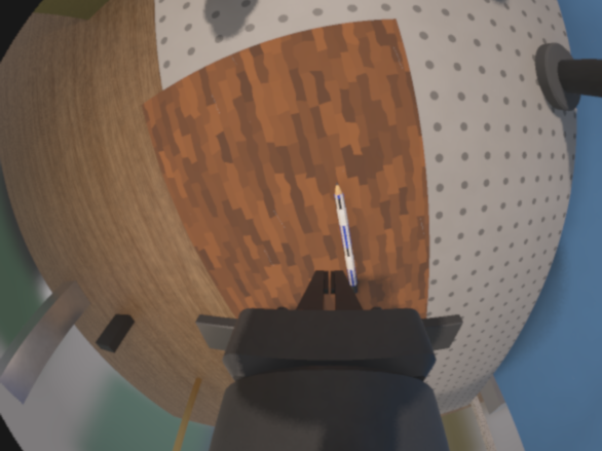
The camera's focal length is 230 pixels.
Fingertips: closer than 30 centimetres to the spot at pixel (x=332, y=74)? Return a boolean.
true

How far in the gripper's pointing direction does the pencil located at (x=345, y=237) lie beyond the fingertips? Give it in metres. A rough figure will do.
0.09 metres

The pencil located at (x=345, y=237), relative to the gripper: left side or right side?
right

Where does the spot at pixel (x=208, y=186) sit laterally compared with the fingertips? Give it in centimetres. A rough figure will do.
left by 12 centimetres

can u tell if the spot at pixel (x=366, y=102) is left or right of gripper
right

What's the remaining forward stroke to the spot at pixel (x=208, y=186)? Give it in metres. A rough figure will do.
0.10 metres

